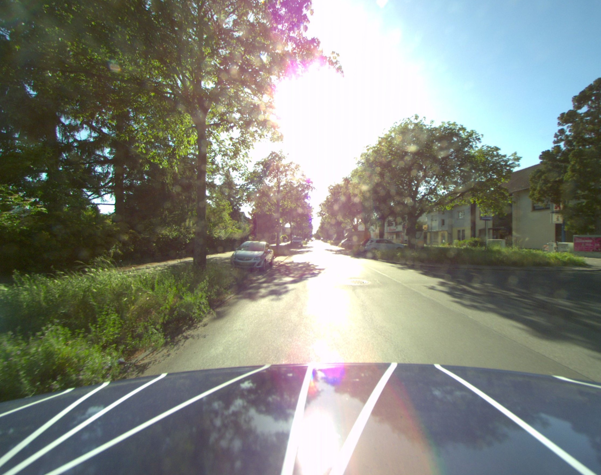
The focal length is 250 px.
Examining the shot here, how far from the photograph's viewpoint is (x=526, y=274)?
36.1ft

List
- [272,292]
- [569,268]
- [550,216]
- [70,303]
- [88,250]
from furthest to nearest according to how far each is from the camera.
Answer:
[550,216] → [569,268] → [88,250] → [272,292] → [70,303]

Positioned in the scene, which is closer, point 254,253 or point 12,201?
point 12,201

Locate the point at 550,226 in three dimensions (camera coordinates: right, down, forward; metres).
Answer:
(23.97, -1.07, 22.35)

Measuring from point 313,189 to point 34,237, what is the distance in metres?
20.9

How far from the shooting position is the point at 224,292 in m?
6.39

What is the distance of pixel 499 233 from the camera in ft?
90.7

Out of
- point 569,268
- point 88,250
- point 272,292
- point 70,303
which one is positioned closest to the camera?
point 70,303

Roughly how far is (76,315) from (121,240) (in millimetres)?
9223

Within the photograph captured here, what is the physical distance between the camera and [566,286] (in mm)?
7863

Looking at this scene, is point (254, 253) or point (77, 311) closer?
point (77, 311)

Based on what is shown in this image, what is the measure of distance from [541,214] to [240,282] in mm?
30165

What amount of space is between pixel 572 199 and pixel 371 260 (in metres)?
15.4

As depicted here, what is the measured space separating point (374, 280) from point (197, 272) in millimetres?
6406

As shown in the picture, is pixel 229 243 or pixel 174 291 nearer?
pixel 174 291

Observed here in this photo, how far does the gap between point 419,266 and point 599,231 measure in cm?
1622

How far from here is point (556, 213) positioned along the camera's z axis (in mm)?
19044

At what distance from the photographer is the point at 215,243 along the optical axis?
2347cm

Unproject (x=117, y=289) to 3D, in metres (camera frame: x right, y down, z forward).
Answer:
(-3.47, 0.98, 4.83)

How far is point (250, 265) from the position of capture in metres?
11.7

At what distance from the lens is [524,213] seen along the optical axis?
25.0 meters

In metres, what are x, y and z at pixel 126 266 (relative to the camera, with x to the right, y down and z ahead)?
(-8.61, 1.43, 12.62)

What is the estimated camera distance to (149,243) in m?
14.8
